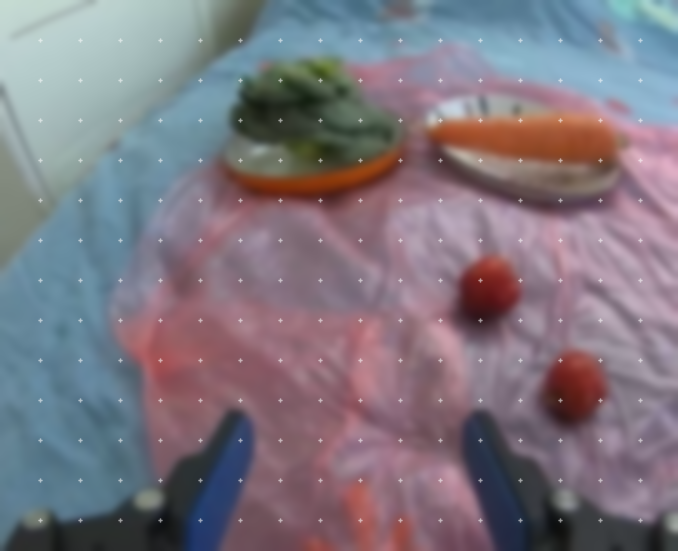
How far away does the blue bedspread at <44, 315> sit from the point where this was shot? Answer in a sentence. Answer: The depth at the blue bedspread at <44, 315> is 10.6 in.
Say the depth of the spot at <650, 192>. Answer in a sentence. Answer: From the lens, the spot at <650, 192> is about 11.2 in away.
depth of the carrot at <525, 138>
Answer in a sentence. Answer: The carrot at <525, 138> has a depth from the camera of 12.2 in.
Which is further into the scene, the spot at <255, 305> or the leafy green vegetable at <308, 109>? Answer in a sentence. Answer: Measured from the camera, the farther of the spot at <255, 305> and the leafy green vegetable at <308, 109> is the leafy green vegetable at <308, 109>.
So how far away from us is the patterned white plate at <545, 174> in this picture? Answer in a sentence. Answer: Along the camera's viewing axis, the patterned white plate at <545, 174> is 12.2 in out.
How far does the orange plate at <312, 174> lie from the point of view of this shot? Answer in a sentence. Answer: In camera coordinates, the orange plate at <312, 174> has a depth of 13.6 in.
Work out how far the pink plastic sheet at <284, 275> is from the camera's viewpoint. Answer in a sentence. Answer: The pink plastic sheet at <284, 275> appears at a camera distance of 9.7 in.
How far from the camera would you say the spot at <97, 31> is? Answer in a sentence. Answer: The depth of the spot at <97, 31> is 27.3 in.
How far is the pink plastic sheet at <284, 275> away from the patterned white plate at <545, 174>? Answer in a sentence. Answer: The vector from the pink plastic sheet at <284, 275> to the patterned white plate at <545, 174> has a length of 9.2 in.
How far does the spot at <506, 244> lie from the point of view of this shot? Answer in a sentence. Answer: The distance between the lens and the spot at <506, 244> is 10.2 in.
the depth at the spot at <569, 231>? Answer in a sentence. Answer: The depth at the spot at <569, 231> is 10.4 in.
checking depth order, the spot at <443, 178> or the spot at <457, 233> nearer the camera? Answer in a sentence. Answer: Out of the spot at <443, 178> and the spot at <457, 233>, closest to the camera is the spot at <457, 233>.
